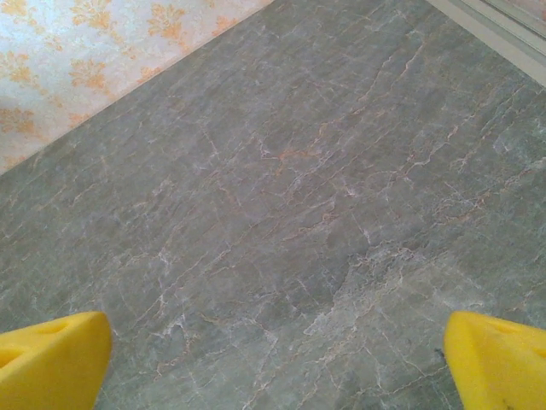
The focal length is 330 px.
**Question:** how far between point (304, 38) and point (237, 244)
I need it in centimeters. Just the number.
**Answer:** 26.2

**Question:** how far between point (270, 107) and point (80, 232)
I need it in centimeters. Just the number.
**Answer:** 26.6

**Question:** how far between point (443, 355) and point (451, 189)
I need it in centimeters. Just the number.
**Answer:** 11.7

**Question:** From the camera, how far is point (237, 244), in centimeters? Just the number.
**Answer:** 29.7

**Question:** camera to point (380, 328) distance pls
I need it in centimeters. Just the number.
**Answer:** 22.3

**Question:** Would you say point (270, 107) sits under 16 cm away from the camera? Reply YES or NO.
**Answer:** NO.

